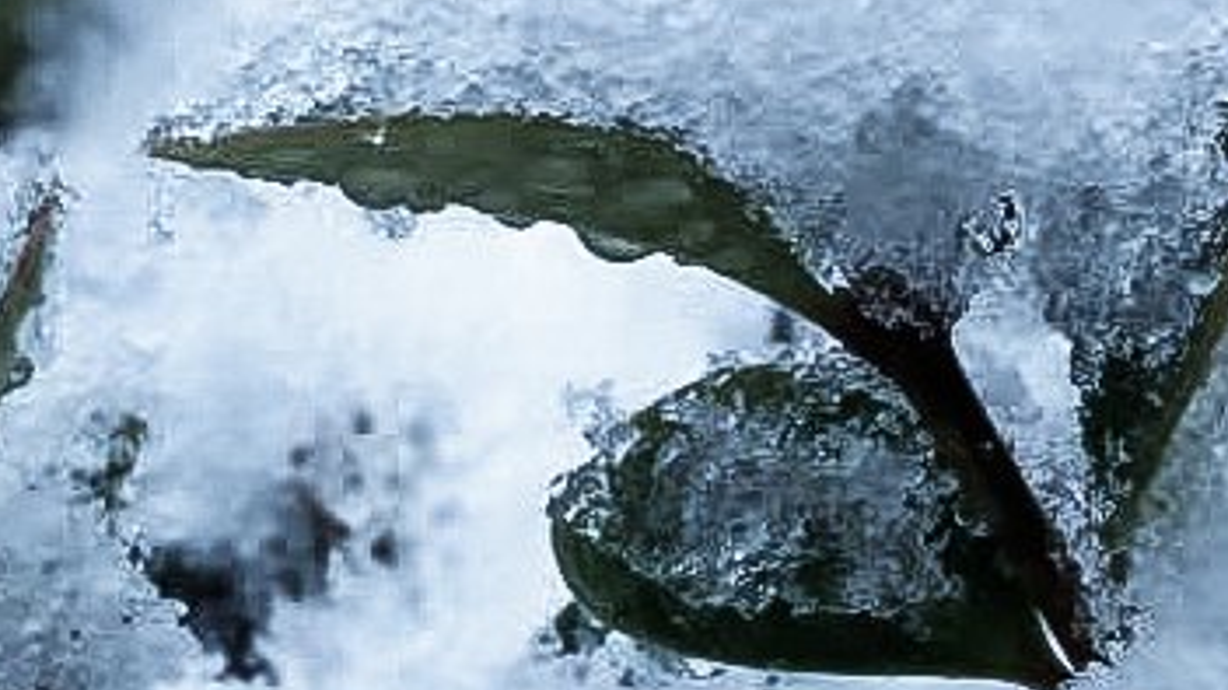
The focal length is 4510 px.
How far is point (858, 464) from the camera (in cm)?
17.3
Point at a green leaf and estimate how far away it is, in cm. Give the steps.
Pixel: (533, 187)
Edges: (155, 138), (834, 299)
Size in the image = √((834 − 155)² + (299 − 138)²) = 698 px
Real size ≈ 2.4 cm
Distance from the camera = focal length × real size / size in the image = 4510 × 2.4 / 698 = 15.5 cm
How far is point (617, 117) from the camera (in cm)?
15.7
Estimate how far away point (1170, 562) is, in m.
0.177
